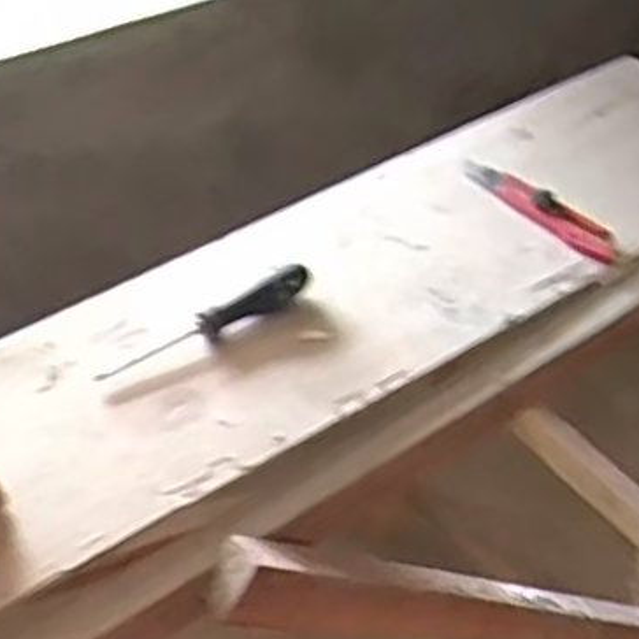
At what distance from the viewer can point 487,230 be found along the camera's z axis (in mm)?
941

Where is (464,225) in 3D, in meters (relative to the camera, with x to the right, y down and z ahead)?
(0.127, -0.082, 0.938)

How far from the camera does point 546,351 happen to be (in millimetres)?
874

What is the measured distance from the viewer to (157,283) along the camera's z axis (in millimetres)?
890

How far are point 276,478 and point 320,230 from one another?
0.717ft

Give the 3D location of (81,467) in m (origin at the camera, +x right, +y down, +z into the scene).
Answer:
(-0.170, 0.106, 0.743)

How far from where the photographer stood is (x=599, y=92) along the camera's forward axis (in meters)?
1.044

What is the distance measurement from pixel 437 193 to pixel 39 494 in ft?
1.485

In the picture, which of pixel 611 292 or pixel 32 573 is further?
pixel 611 292

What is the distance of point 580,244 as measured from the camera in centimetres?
93.2

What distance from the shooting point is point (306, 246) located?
90.6 cm

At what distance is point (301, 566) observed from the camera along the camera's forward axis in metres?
0.712

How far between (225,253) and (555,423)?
1.889ft

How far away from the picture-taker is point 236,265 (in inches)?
35.26

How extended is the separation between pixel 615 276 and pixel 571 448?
440 millimetres

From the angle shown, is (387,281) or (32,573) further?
(387,281)

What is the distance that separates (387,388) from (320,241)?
0.167 meters

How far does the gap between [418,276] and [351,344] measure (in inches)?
3.69

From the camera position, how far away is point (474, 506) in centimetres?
162.2

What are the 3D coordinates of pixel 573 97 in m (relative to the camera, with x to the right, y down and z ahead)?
(0.244, -0.212, 1.040)
